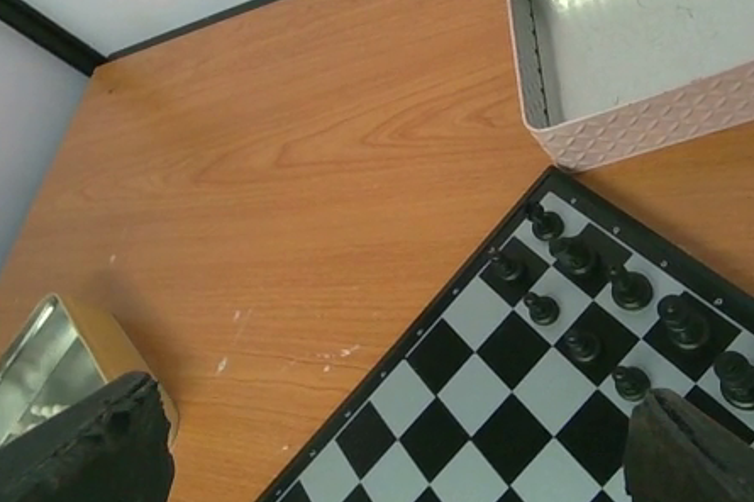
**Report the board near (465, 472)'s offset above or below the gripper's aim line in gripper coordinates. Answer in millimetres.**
Down by 212 millimetres.

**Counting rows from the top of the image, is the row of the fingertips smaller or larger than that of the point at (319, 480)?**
Smaller.

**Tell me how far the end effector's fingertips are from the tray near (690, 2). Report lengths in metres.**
0.384 metres.

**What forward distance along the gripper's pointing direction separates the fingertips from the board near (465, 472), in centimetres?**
15.9 centimetres.

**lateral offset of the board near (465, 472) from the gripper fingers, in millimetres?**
Right by 32 millimetres.

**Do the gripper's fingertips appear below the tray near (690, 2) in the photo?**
Yes.

